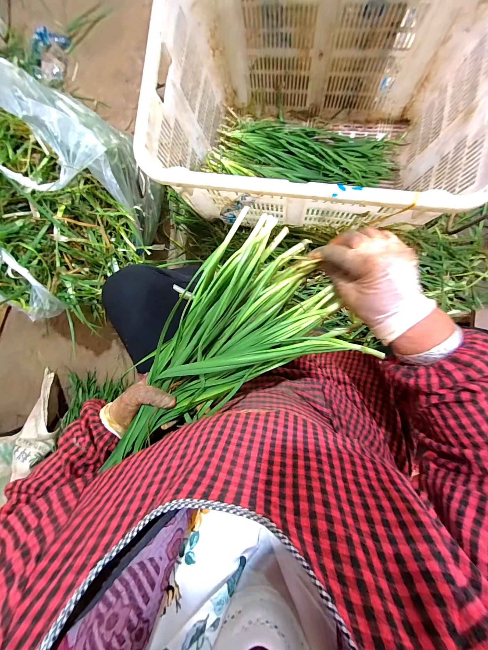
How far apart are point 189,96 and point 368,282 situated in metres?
0.721

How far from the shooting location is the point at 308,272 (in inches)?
12.46

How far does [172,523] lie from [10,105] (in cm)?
71.1

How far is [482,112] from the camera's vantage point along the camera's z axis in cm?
47.4

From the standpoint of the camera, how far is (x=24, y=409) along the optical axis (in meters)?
0.949

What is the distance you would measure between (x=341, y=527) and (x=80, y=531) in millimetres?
201

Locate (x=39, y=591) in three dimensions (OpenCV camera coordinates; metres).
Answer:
(-0.135, 0.176, 0.159)

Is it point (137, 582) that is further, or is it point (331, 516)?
point (331, 516)

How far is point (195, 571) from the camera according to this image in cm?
17.1

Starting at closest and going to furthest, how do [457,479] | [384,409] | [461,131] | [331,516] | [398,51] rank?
[331,516]
[457,479]
[384,409]
[461,131]
[398,51]

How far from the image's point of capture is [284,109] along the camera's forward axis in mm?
783

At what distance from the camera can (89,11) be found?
2.924ft

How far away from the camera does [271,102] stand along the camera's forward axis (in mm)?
781

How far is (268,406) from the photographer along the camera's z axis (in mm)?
346

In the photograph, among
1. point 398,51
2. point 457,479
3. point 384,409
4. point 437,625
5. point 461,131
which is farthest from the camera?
point 398,51

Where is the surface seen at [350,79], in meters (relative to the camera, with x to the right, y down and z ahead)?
(0.303, -0.698, 0.684)

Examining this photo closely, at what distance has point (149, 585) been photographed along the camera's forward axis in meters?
0.144

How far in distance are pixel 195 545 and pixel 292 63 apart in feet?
3.349

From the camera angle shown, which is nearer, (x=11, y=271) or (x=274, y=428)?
(x=274, y=428)

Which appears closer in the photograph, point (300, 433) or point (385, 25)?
point (300, 433)

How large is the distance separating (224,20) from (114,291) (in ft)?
2.380

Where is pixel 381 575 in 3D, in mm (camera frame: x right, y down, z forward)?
(84, 153, 147)

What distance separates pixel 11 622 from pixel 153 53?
0.813 meters
